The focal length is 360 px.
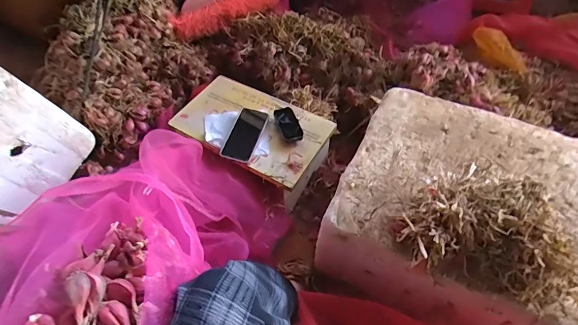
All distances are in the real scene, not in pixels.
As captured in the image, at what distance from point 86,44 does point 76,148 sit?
31.7 cm

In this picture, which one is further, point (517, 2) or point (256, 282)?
point (517, 2)

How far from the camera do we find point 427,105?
2.597ft

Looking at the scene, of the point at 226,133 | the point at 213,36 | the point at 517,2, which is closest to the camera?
the point at 226,133

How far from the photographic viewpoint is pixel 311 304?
2.438 ft

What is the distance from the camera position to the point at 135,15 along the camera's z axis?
3.501 feet

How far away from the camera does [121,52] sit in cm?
98.7

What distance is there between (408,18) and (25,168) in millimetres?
1535

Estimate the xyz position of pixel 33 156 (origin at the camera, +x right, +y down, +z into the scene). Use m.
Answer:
(-0.536, -0.013, 0.733)

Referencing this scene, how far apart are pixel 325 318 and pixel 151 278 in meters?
0.459

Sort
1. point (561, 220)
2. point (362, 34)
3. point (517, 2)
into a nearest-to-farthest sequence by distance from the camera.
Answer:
point (561, 220) → point (362, 34) → point (517, 2)

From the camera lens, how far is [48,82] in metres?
0.967

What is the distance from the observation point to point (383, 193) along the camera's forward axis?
670 millimetres

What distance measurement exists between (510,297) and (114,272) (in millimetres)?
567

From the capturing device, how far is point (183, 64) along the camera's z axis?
108.7 cm

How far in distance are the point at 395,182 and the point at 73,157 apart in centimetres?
71.5

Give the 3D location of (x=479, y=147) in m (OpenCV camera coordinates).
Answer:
(0.371, -0.029, 0.726)

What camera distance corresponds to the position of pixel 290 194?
0.940 metres

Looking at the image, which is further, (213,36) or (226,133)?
(213,36)

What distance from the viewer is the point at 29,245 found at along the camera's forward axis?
30.18 inches

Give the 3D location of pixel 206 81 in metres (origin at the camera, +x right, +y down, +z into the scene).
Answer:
(-0.255, -0.249, 1.102)

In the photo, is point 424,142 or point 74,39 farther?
point 74,39

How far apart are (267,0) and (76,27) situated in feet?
2.148
